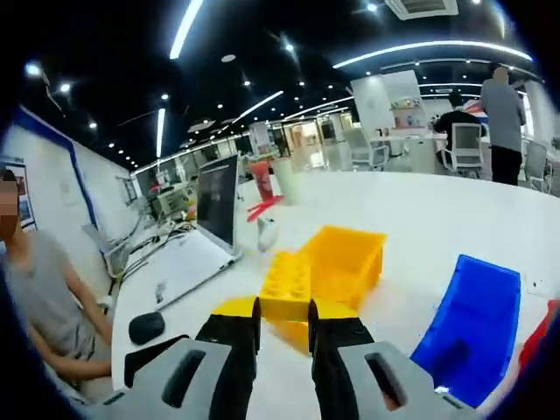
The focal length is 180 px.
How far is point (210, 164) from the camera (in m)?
0.557
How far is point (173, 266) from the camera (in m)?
0.455
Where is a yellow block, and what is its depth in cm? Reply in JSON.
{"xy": [284, 297], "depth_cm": 10.6}
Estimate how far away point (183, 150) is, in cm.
477.9
